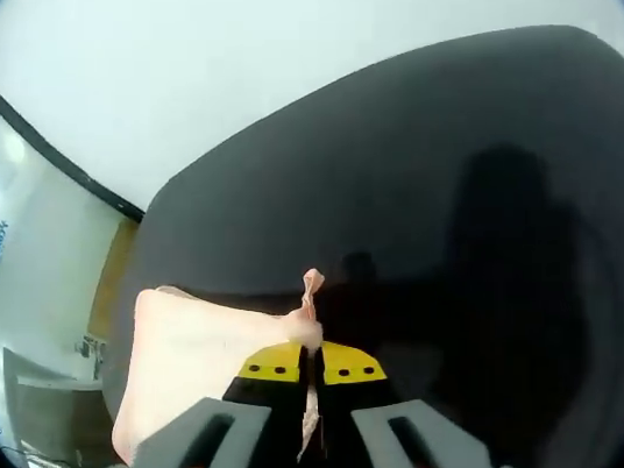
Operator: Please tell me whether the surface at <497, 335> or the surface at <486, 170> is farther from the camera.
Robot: The surface at <486, 170>.
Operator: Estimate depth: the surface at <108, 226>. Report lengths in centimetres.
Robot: 73.2 centimeters.
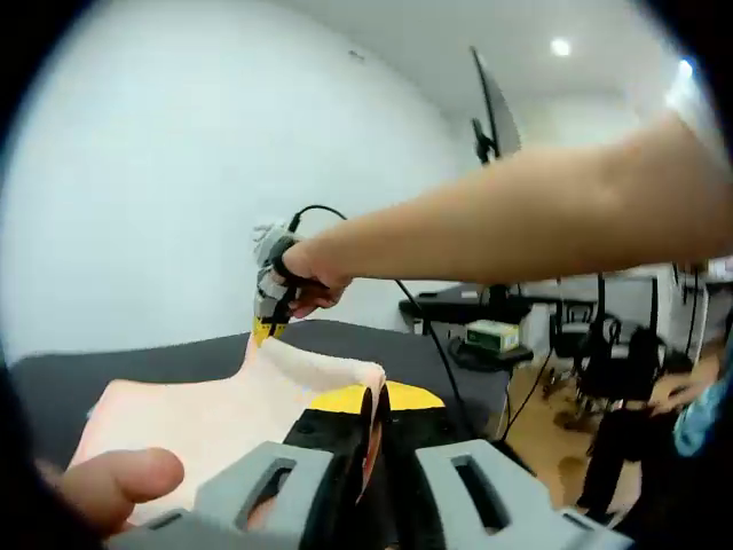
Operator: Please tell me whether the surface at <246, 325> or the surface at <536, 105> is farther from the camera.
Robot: The surface at <536, 105>.
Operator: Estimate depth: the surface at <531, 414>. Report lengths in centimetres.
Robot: 110.7 centimeters.
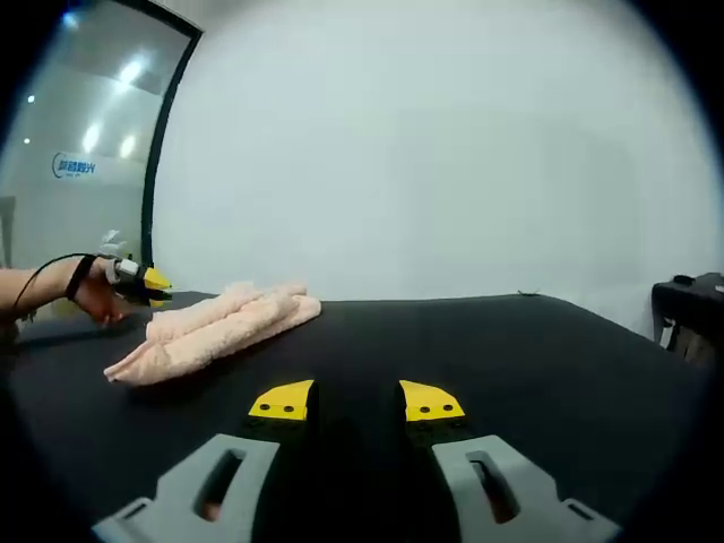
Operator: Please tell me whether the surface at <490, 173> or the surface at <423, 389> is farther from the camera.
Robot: The surface at <490, 173>.
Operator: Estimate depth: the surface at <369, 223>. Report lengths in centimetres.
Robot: 52.0 centimeters.
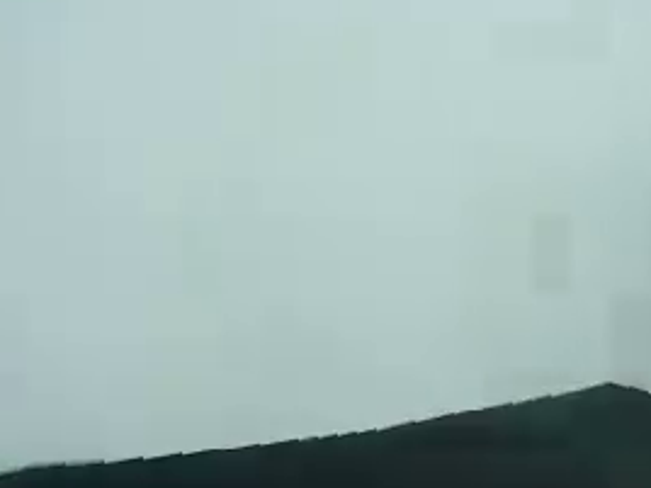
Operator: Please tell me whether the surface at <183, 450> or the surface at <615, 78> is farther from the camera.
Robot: The surface at <615, 78>.
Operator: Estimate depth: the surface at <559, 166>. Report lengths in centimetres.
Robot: 79.9 centimeters.
